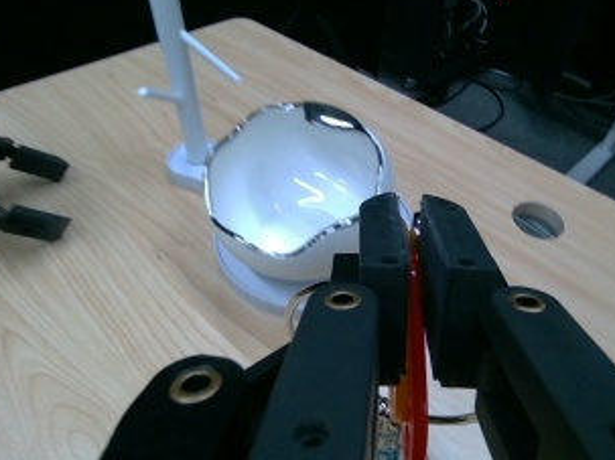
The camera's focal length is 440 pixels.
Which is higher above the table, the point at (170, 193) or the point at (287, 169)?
The point at (287, 169).
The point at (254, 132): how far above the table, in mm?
~94 millimeters.
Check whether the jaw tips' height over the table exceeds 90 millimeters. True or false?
True.
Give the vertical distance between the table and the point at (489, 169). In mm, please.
~0 millimeters.
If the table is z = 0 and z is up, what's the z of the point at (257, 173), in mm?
~83 millimeters.
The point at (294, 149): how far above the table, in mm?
~93 millimeters.
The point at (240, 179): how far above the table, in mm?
~80 millimeters.
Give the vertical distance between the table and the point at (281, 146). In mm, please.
~93 millimeters.
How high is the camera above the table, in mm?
~292 millimeters.
